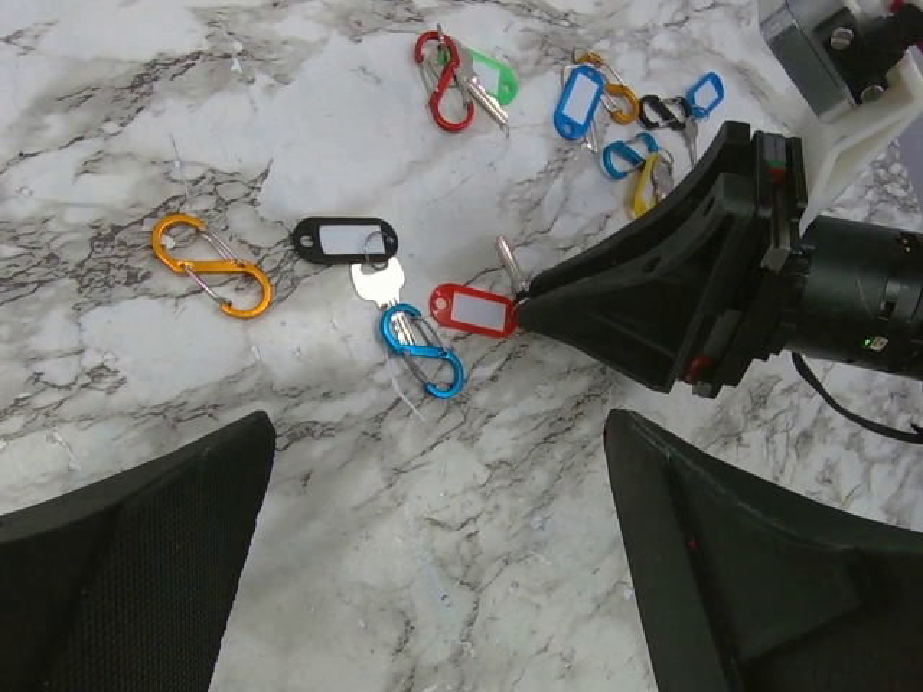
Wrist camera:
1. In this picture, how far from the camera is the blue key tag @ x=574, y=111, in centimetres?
Roughly 33.2 centimetres.
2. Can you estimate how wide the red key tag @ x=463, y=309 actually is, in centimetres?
Roughly 2.2 centimetres.
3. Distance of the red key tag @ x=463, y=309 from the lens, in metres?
Roughly 0.282 metres.
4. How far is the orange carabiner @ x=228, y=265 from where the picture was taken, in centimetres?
Roughly 22.9 centimetres.
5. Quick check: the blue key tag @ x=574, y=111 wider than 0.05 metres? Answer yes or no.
No.
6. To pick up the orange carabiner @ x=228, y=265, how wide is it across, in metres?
Roughly 0.020 metres.
